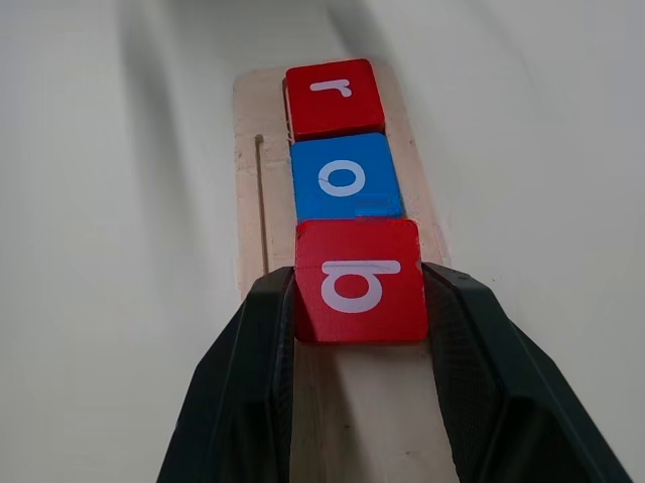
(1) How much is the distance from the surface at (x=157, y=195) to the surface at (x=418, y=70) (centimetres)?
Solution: Roughly 11.0 cm.
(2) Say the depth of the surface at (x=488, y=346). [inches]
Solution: Roughly 2.5 in.
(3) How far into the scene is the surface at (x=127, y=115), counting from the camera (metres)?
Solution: Roughly 0.152 m.
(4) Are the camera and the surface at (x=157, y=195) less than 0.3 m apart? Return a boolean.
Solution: True
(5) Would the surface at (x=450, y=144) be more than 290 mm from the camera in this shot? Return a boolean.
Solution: False
